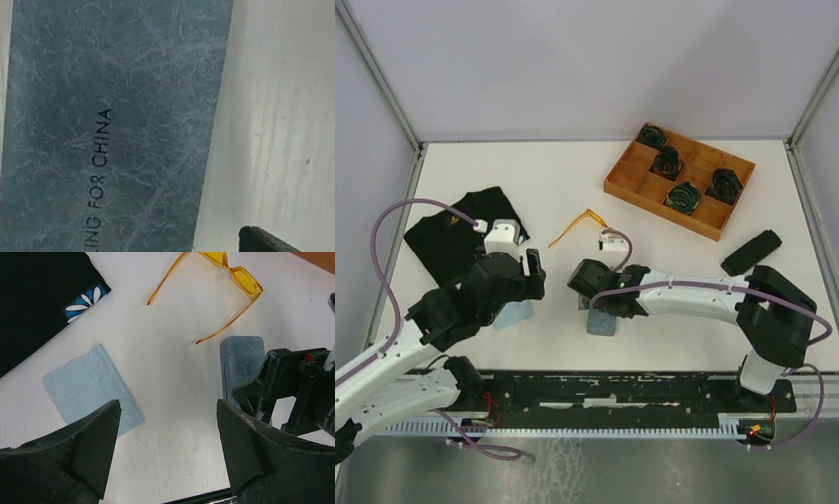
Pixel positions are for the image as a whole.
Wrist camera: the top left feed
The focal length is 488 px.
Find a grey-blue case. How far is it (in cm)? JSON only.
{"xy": [111, 130], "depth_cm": 15.2}
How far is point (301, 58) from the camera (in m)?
0.173
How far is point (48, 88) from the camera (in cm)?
15.1
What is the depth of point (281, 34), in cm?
17.2
